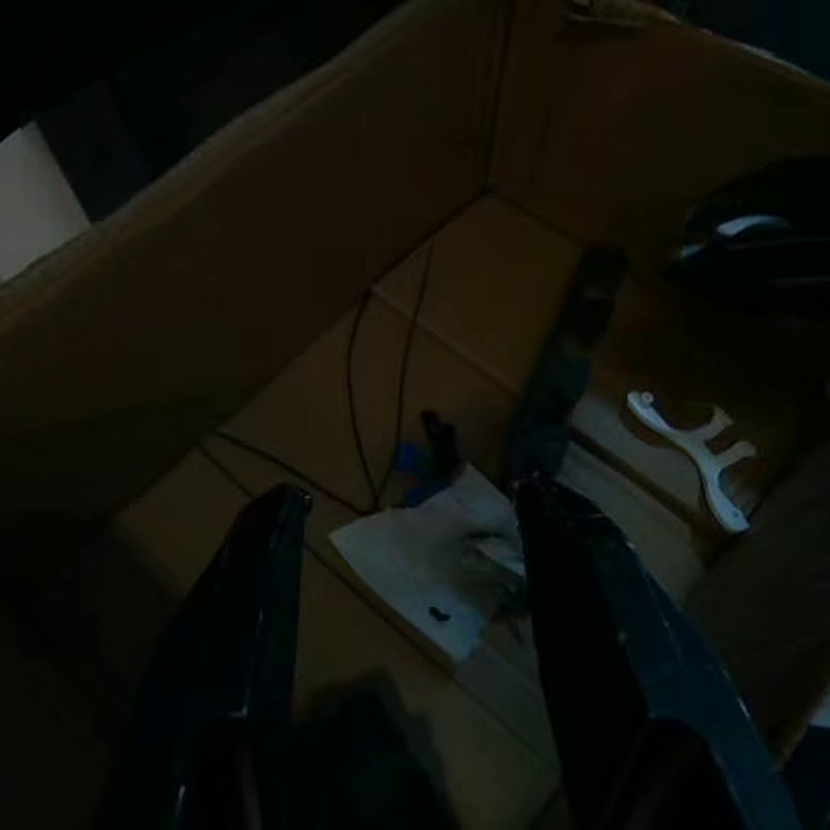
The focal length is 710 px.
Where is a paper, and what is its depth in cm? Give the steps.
Location: (412, 554)
Edges: (390, 604), (500, 494)
Span in the image = √((500 − 390)² + (604 − 494)²) = 156 px
Real span ≈ 7.7 cm
Depth = focal length × real span ÷ span in the image = 710 × 7.7 ÷ 156 = 35.0 cm
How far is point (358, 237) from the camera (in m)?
0.406
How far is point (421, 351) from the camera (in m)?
0.432
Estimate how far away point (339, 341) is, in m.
0.437
